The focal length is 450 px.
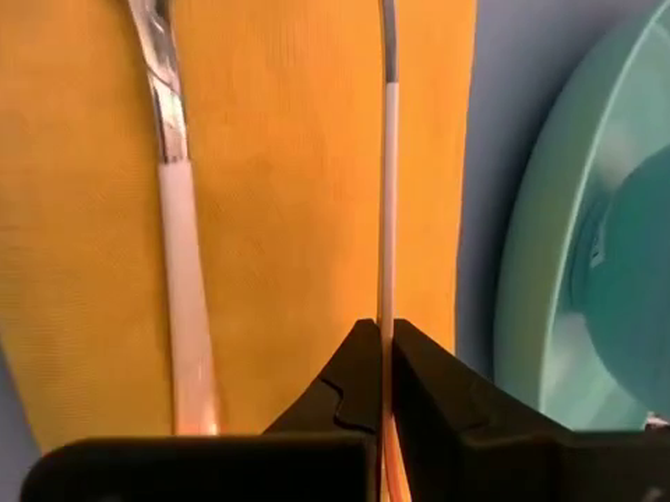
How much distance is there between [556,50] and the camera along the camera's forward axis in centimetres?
19.4

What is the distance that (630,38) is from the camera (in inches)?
7.26

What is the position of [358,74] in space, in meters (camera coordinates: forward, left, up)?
(0.117, -0.006, 0.045)

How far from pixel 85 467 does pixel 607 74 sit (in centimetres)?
20.9

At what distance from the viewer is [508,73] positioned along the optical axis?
17.5 centimetres

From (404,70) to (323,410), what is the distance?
102mm

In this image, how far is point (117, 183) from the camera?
8.8 cm

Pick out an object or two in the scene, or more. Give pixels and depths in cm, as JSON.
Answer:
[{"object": "silver utensil", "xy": [170, 209], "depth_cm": 9.4}, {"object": "orange-yellow napkin", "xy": [277, 181], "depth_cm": 11.0}]

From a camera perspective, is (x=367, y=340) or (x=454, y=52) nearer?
(x=367, y=340)

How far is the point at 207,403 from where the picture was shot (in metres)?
0.110

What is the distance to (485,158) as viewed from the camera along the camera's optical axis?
0.581 feet

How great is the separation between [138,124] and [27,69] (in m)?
0.019

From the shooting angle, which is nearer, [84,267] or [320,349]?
[84,267]

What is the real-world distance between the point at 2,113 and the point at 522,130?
0.589 ft

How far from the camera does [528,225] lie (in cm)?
18.3

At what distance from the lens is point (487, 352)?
8.44 inches

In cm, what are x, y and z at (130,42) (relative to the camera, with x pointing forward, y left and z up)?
(8.3, 3.8, 3.9)

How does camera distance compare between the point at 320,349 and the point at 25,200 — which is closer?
the point at 25,200
